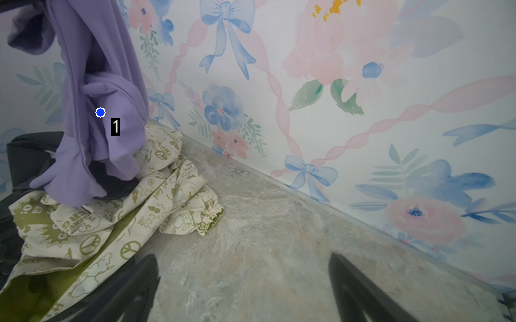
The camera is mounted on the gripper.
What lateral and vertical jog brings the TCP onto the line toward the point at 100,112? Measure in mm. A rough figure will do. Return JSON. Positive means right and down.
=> {"right_mm": -185, "down_mm": -35}
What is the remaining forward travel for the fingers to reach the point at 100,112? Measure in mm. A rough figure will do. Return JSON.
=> {"answer_mm": 178}
